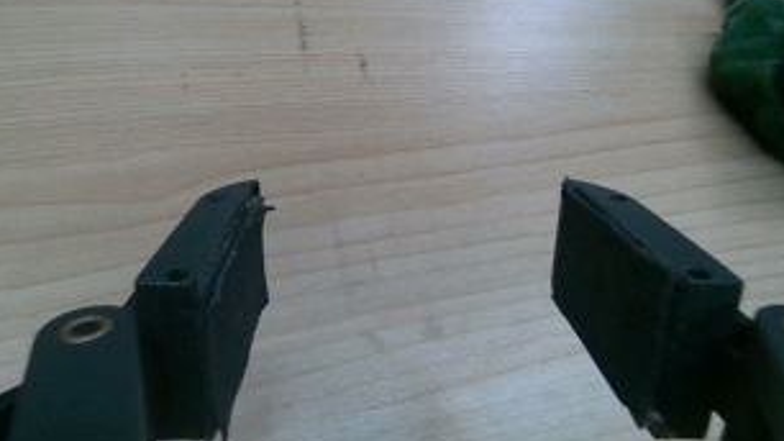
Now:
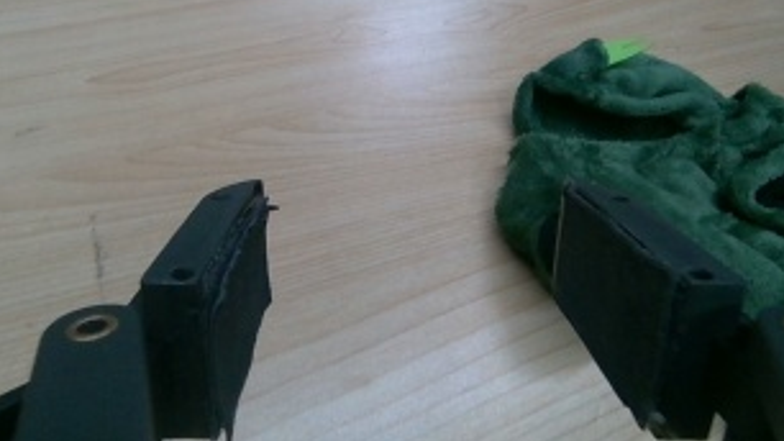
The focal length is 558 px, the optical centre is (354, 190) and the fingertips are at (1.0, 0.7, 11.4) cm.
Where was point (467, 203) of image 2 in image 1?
[672, 57]
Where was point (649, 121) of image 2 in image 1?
out of view
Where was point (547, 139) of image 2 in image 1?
[778, 0]
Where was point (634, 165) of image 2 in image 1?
out of view
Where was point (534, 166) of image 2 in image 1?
[761, 22]
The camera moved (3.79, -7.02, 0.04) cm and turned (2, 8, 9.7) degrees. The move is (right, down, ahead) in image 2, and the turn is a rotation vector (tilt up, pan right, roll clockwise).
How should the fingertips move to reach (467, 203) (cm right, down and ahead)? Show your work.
In image 1: (672, 57)
Lens distortion: small
Without the rotation = (672, 57) rotated by (-2, -8, -9.7) degrees = (551, 43)
Disparity in y = 43 - 203 = -160 px
Pixels from centre = 43 - 190 = -147 px
Depth = (focal length × move down - pixels from centre × move ahead) / disparity = (558 × (-7.02) - (-147) × 0.04) / (-160) = (-3917.16 - (-5.88)) / (-160) = -3911.28 / (-160) = 24.4 cm
Right of the camera = (x - centre x) × depth / focal length = (467 - 354) × 24.4 / 558 = 4.9 cm
Down from the camera = (y - centre y) × depth / focal length = (203 - 190) × 24.4 / 558 = 0.6 cm
From the fingertips = (right, down, depth) - fingertips = (4.9, 0.6, 24.4) - (1.0, 0.7, 11.4) = (3.9, -0.1, 13.0) cm
Between the fingers? no
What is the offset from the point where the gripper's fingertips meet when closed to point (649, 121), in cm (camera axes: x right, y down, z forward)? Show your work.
In image 1: out of view, so can't triangulate
Estimated depth ≈ 27.7 cm
Right of the camera ≈ 14.8 cm
Down from the camera ≈ -3.4 cm
From the fingertips = (right, down, depth) - fingertips = (14.8, -3.4, 27.7) - (1.0, 0.7, 11.4) = (13.8, -4.1, 16.3) cm
Between the fingers? no
